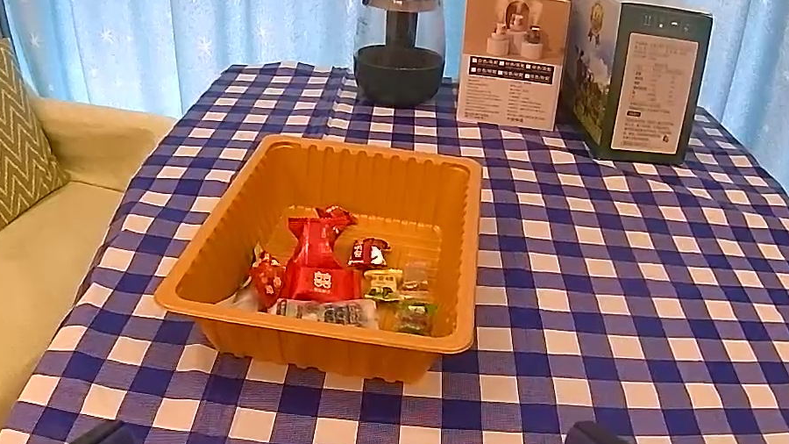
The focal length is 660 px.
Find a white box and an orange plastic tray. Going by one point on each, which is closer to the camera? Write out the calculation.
White box: pixel (515, 18), depth ≈ 75.7 cm
Orange plastic tray: pixel (418, 201), depth ≈ 62.5 cm
Compare the depths: 62.5 < 75.7
Answer: orange plastic tray
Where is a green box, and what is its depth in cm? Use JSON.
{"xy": [637, 50], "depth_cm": 68.0}
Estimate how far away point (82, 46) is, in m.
1.378
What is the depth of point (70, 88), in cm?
144.1
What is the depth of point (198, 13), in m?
1.223
